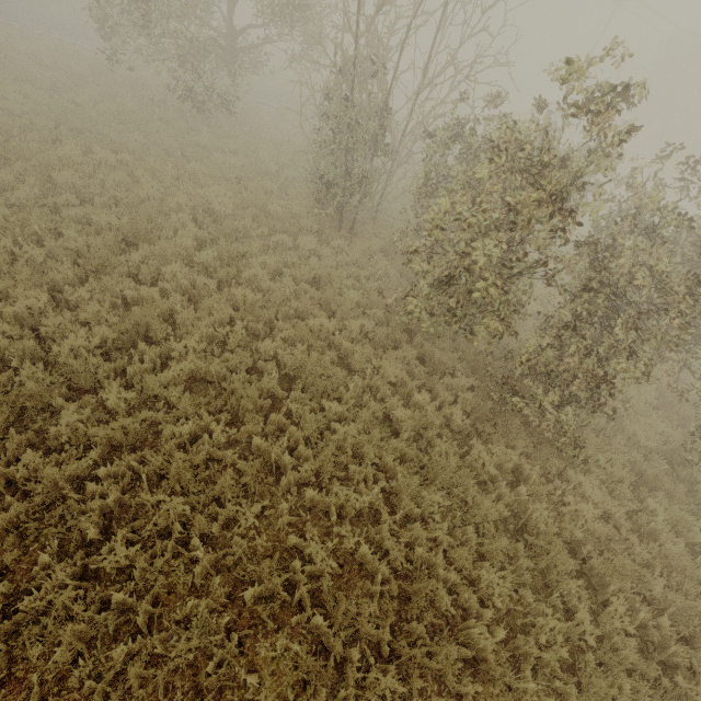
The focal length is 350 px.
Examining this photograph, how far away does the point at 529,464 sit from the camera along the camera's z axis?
238 inches

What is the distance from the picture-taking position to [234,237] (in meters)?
9.05

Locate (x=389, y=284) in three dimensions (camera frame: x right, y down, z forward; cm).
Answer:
(102, -174, 920)

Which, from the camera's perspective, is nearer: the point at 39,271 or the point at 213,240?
the point at 39,271

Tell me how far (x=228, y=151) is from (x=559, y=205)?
13.1m

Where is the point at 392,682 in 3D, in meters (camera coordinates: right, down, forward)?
(0.41, 3.24, 3.42)

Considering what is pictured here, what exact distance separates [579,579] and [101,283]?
9.51 metres

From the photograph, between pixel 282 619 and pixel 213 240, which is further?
pixel 213 240

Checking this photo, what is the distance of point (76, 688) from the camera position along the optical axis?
3.22 m

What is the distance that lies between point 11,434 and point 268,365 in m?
3.51

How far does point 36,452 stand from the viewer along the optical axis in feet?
14.9

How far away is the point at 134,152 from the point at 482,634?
14.8 metres

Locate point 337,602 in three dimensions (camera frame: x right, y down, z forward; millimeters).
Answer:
(-152, 3039, 4219)

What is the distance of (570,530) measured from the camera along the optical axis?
5.42 metres

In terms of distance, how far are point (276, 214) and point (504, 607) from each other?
1046 cm

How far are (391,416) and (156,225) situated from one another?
732 centimetres

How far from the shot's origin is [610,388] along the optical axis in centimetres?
537

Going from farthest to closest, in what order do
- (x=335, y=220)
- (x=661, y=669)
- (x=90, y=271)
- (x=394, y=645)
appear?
(x=335, y=220) → (x=90, y=271) → (x=661, y=669) → (x=394, y=645)

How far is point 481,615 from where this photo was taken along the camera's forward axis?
441 centimetres

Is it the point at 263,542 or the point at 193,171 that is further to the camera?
the point at 193,171

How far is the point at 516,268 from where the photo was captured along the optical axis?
514cm

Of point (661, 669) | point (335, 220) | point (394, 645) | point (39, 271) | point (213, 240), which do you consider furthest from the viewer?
point (335, 220)

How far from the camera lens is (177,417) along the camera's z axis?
17.5 feet
